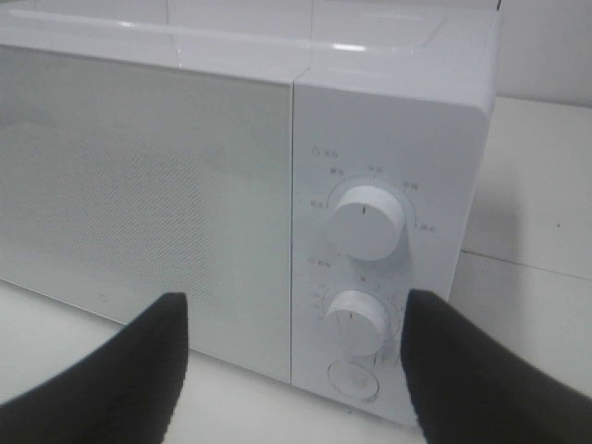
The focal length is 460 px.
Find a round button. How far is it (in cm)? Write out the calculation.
Pixel: (354, 381)
Opposite edges: (328, 372), (379, 389)
Size in pixels = √((379 − 328)² + (389 − 372)²) = 54 px
Actual size ≈ 3.6 cm
Distance from the camera = focal length × actual size / size in pixels = 460 × 3.6 / 54 = 30.7 cm
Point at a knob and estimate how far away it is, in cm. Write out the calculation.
Pixel: (366, 222)
Opposite edges: (351, 255), (384, 190)
Size in pixels = √((384 − 351)² + (255 − 190)²) = 73 px
Actual size ≈ 3.9 cm
Distance from the camera = focal length × actual size / size in pixels = 460 × 3.9 / 73 = 24.6 cm
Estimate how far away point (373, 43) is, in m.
0.306
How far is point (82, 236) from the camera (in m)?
0.365
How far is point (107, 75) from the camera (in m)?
0.274
